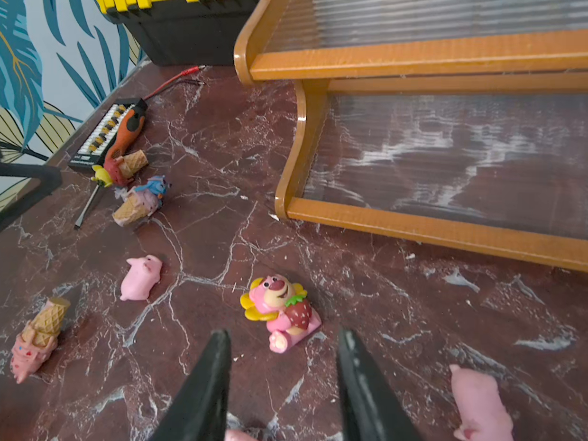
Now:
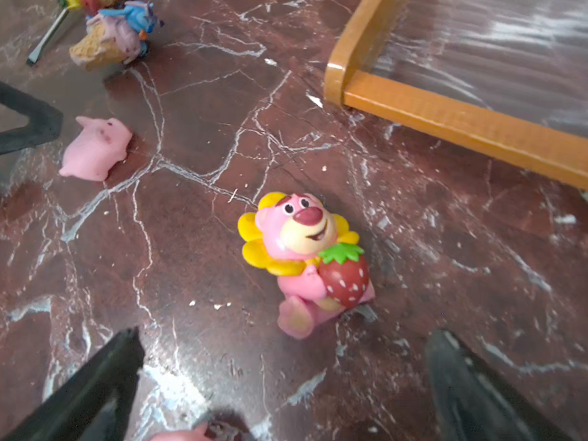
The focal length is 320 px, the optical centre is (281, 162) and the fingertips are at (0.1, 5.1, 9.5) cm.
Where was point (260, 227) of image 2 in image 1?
[252, 299]
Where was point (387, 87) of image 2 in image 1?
[309, 204]
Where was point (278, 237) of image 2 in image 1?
[263, 302]
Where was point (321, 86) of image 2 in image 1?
[275, 208]
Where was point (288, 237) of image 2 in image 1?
[268, 300]
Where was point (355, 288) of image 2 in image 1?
[303, 315]
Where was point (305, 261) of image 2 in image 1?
[278, 310]
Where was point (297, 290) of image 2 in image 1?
[276, 327]
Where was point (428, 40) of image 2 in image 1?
[331, 170]
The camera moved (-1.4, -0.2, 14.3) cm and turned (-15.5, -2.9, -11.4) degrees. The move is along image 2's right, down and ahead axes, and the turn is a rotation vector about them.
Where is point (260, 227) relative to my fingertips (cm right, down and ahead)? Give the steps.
Match in image 1: (252, 299)
Lens distortion: small, but non-square pixels can throw off triangulation
Depth ≈ 15.5 cm
Right of the camera ≈ -1.0 cm
Down from the camera ≈ 2.9 cm
Offset = (right, down, depth) - fingertips = (-1.0, 2.9, 15.5) - (0.1, 5.1, 9.5) = (-1.1, -2.2, 6.0) cm
Between the fingers? no
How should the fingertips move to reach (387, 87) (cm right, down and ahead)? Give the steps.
Match in image 1: (309, 204)
Lens distortion: small
Corrected for the turn = (309, 204) rotated by (15.5, 2.9, 11.4) degrees = (325, 124)
Parallax in x = 325 - 387 = -62 px
Pixels from centre = 325 - 281 = 44 px
Depth = (focal length · move right - pixels from centre · move ahead) / parallax = (320 · (-1.4) - 44 · 14.3) / (-62) = (-448 - 629.2) / (-62) = -1077.2 / (-62) = 17.4 cm
Right of the camera ≈ 5.8 cm
Down from the camera ≈ -3.8 cm
Offset = (right, down, depth) - fingertips = (5.8, -3.8, 17.4) - (0.1, 5.1, 9.5) = (5.7, -8.9, 7.9) cm
Between the fingers? no
